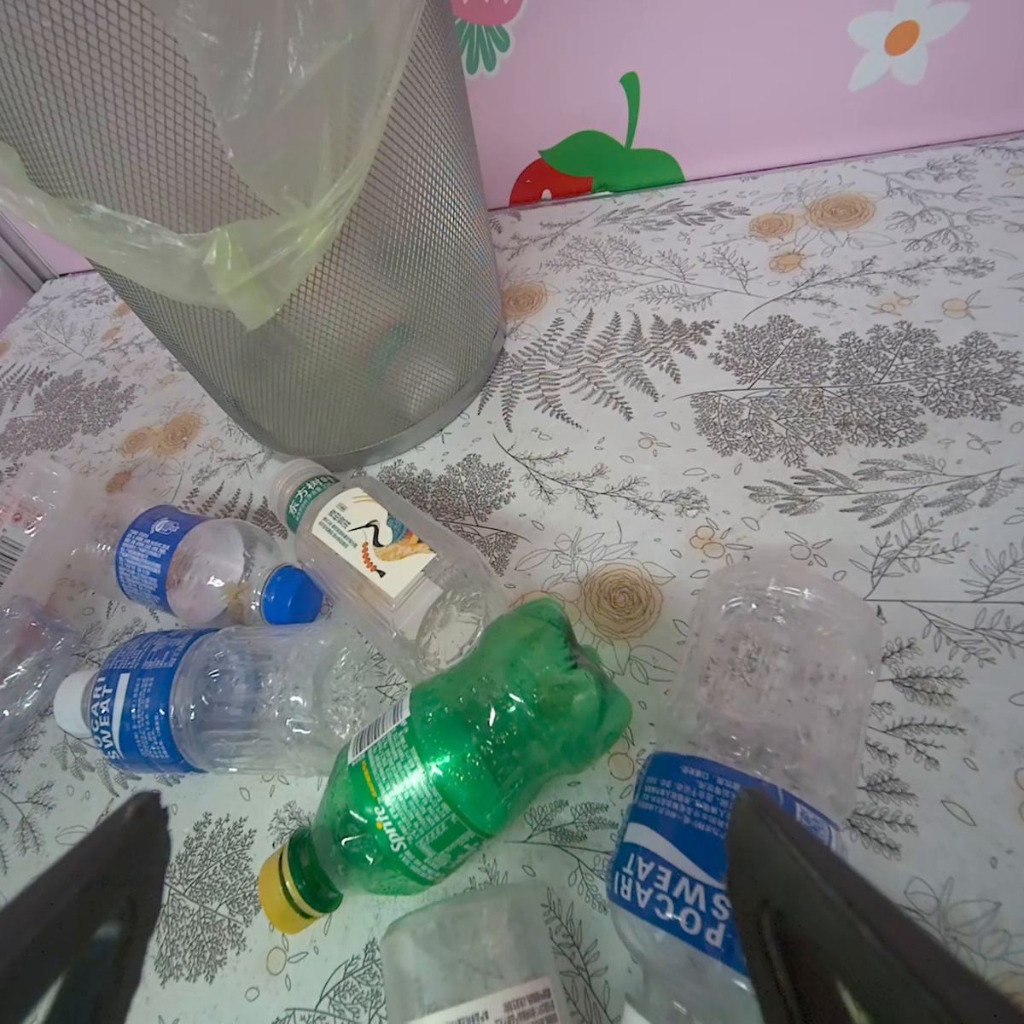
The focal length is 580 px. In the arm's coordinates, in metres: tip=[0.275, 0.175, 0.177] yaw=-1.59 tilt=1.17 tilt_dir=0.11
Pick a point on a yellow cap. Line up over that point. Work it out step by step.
Yellow cap: at (283, 904)
Going straight down, the gripper lands at: (568, 922)
Gap right in the image ≈ -0.107 m
Gap up in the image ≈ 0.006 m
Image right, in the arm's axes = (cos(yaw), sin(yaw)) = (cos(-1.59), sin(-1.59)) = (-0.019, -1.000)
Image up, in the arm's axes = (-sin(yaw), cos(yaw)) = (1.000, -0.019)
Move = gap right × image right + gap up × image up = -0.107 × (-0.019, -1.000) + 0.006 × (1.000, -0.019) = (0.008, 0.107) m
Target = tip + move = (0.275, 0.175) + (0.008, 0.107) = (0.283, 0.282) m
Distance to move = √(0.008² + 0.107²) = 0.107 m
Lined up to begin with (within 0.02 m)? 0.107 ≥ 0.02, so no
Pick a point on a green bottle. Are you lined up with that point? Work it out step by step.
Green bottle: at (522, 712)
Going straight down, the gripper lands at: (568, 922)
Gap right in the image ≈ -0.001 m
Gap up in the image ≈ 0.052 m
Image right, in the arm's axes = (cos(yaw), sin(yaw)) = (cos(-1.59), sin(-1.59)) = (-0.019, -1.000)
Image up, in the arm's axes = (-sin(yaw), cos(yaw)) = (1.000, -0.019)
Move = gap right × image right + gap up × image up = -0.001 × (-0.019, -1.000) + 0.052 × (1.000, -0.019) = (0.052, 0.000) m
Target = tip + move = (0.275, 0.175) + (0.052, 0.000) = (0.327, 0.175) m
Distance to move = √(0.052² + 0.000²) = 0.052 m
Lined up (within 0.02 m)? 0.052 ≥ 0.02, so no
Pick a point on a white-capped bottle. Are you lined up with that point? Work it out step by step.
White-capped bottle: at (403, 573)
Going straight down, the gripper lands at: (568, 922)
Gap right in the image ≈ -0.046 m
Gap up in the image ≈ 0.111 m
Image right, in the arm's axes = (cos(yaw), sin(yaw)) = (cos(-1.59), sin(-1.59)) = (-0.019, -1.000)
Image up, in the arm's axes = (-sin(yaw), cos(yaw)) = (1.000, -0.019)
Move = gap right × image right + gap up × image up = -0.046 × (-0.019, -1.000) + 0.111 × (1.000, -0.019) = (0.112, 0.044) m
Target = tip + move = (0.275, 0.175) + (0.112, 0.044) = (0.387, 0.219) m
Distance to move = √(0.112² + 0.044²) = 0.120 m
Lined up (within 0.02 m)? 0.120 ≥ 0.02, so no
